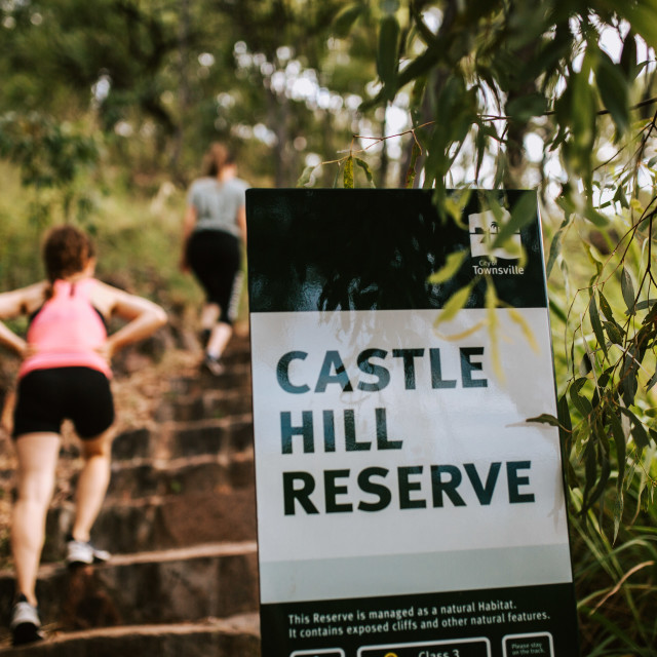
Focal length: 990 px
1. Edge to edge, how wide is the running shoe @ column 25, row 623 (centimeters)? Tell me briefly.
The running shoe @ column 25, row 623 measures 11.1 cm across.
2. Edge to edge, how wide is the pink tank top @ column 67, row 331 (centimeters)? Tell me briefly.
The pink tank top @ column 67, row 331 measures 37.1 cm across.
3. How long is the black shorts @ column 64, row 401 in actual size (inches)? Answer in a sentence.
In the real world, the longest dimension of the black shorts @ column 64, row 401 is about 14.8 in.
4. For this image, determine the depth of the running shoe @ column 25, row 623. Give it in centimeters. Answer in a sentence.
The estimated depth of the running shoe @ column 25, row 623 from the camera is 354.5 cm.
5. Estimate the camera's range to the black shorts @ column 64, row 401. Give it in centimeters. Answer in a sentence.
From the lens, the black shorts @ column 64, row 401 is about 387.2 cm away.
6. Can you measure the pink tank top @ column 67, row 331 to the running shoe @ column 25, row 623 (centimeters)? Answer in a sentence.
The pink tank top @ column 67, row 331 and the running shoe @ column 25, row 623 are 112.7 cm apart.
